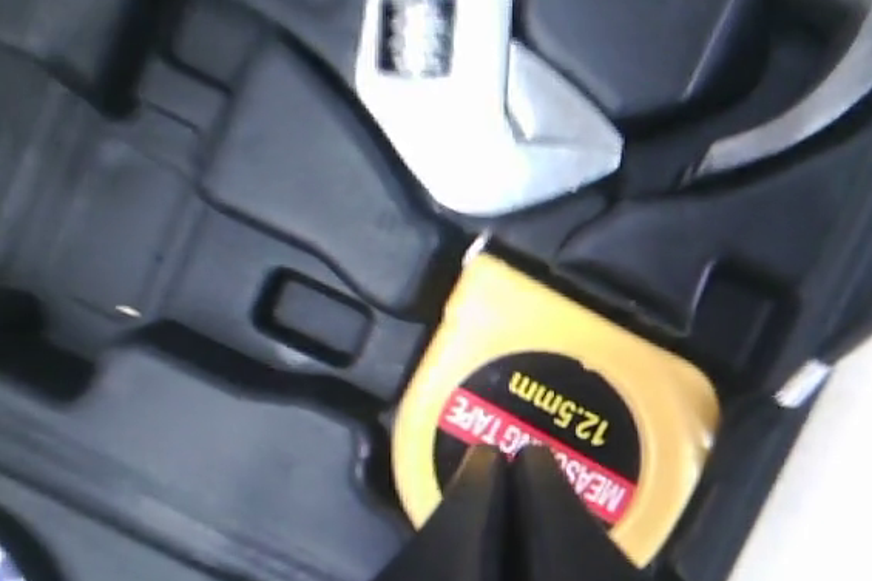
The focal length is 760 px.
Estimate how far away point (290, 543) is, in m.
0.149
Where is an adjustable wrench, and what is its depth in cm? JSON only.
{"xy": [457, 95], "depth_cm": 14.3}
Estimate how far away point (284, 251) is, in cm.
16.3
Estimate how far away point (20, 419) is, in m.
0.150
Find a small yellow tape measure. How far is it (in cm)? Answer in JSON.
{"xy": [581, 404], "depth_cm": 14.3}
